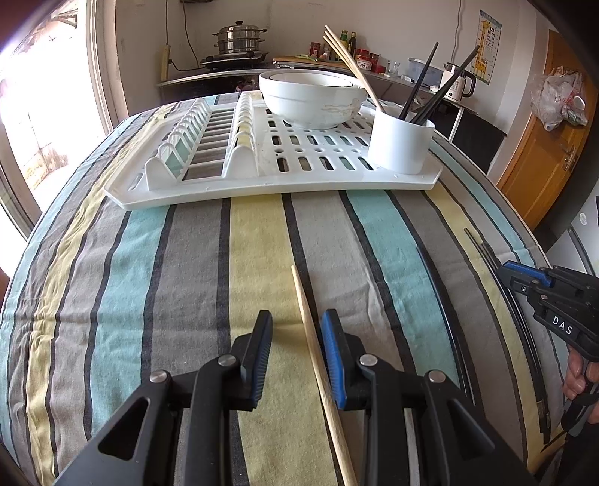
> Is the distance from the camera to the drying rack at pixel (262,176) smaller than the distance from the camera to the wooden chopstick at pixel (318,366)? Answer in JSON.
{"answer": false}
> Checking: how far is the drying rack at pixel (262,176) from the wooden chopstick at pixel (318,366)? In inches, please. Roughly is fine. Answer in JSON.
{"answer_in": 6}
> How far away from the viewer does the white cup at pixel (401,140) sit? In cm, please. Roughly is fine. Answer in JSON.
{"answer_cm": 19}
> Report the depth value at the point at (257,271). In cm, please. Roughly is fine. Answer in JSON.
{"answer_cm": 15}
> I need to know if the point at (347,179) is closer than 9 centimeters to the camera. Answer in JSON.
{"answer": false}
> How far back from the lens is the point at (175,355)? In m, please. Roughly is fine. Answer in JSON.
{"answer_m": 0.11}
